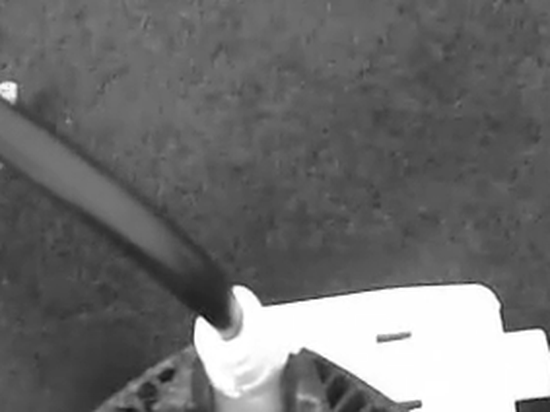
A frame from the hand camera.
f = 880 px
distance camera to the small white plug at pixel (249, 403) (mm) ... 129
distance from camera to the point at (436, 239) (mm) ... 171
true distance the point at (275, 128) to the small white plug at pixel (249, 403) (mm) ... 74
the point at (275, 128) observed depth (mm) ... 187
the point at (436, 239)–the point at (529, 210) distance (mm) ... 19
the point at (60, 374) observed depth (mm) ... 181
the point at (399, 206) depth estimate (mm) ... 175
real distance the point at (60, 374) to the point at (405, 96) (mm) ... 91
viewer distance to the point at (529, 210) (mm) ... 168
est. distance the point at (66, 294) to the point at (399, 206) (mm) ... 72
